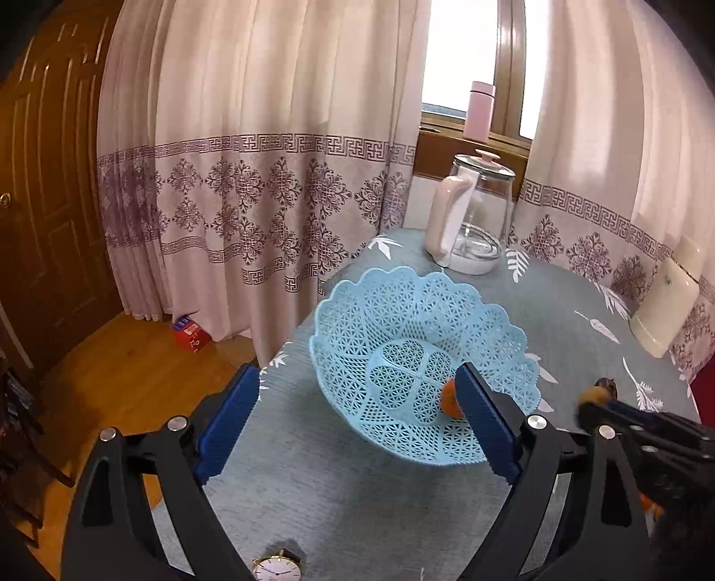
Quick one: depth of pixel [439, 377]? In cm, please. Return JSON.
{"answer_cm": 26.0}
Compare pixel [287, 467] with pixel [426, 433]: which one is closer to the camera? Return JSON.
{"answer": "pixel [287, 467]"}
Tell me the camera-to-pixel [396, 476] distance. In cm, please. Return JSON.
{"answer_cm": 17.6}
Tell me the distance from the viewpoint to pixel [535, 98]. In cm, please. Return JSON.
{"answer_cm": 50.1}
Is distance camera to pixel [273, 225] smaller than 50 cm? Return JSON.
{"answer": false}
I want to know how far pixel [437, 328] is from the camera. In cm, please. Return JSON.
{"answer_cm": 30.4}
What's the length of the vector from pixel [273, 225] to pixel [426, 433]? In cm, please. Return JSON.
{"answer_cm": 70.4}
